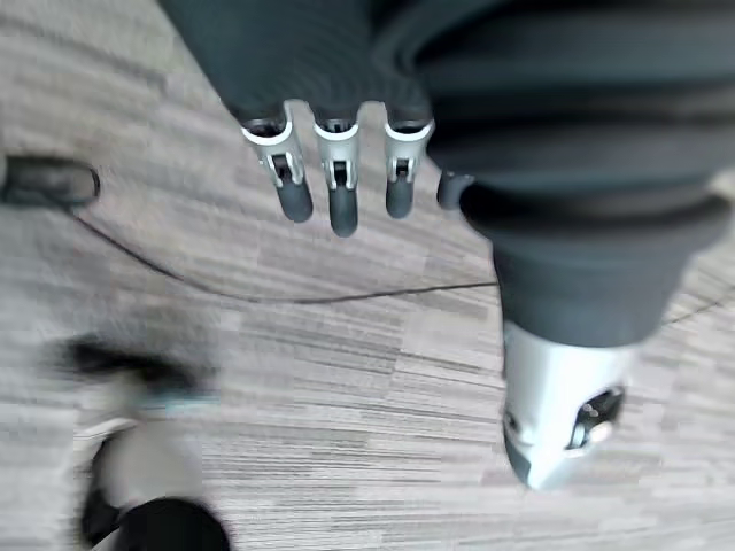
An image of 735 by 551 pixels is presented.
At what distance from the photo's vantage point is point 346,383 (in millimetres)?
673

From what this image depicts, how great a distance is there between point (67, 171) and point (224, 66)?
1.820 feet

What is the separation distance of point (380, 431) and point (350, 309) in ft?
0.891

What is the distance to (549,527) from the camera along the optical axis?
0.929 m

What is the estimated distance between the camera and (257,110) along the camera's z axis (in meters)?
0.074

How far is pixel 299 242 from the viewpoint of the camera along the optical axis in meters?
0.591

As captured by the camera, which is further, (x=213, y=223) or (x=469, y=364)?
(x=469, y=364)

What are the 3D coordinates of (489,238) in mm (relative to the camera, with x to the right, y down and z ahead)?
(23, -9, 72)

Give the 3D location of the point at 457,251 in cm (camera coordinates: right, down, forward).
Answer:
(16.3, -6.6, 71.2)

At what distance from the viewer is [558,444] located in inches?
6.36

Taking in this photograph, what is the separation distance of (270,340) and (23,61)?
1.594 feet

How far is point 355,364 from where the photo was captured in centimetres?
67.3

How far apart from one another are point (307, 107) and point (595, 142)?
0.585 meters

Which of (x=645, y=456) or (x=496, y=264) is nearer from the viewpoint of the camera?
(x=496, y=264)

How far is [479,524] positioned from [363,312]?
63.0 cm

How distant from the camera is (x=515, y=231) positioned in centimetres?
6.5

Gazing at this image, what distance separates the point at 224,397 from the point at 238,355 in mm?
76

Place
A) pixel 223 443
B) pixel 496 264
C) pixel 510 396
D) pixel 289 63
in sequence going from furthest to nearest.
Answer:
pixel 223 443
pixel 510 396
pixel 496 264
pixel 289 63

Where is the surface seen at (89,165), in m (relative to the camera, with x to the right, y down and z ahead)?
(-0.388, -0.158, 0.465)

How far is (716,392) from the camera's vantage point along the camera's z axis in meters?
1.145

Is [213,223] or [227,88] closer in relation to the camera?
[227,88]

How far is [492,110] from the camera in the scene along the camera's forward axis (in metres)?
0.055

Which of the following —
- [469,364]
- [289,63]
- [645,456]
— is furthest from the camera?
[645,456]
